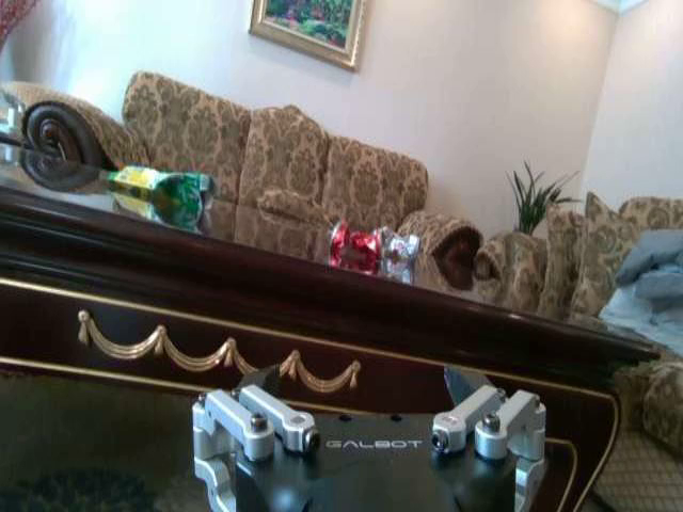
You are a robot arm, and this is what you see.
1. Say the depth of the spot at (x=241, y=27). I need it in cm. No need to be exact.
248cm
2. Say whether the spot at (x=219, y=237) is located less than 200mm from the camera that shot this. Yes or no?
no
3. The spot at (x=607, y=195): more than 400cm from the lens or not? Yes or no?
no
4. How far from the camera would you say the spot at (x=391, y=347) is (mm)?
651mm
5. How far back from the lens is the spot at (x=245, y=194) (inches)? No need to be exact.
88in
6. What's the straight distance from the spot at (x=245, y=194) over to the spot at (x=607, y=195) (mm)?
2876mm
